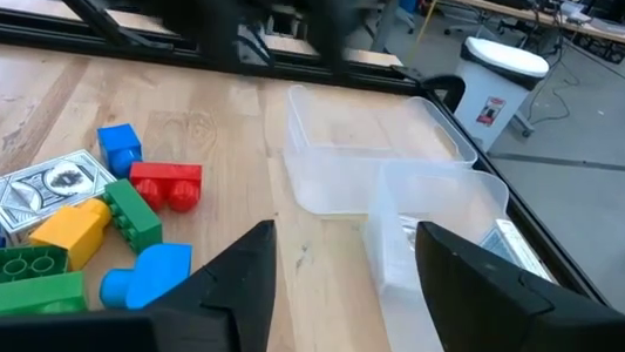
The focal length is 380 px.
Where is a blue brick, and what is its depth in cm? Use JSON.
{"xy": [120, 146], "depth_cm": 36.7}
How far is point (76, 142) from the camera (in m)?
0.401
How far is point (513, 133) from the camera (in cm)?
272.5
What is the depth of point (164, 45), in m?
0.574
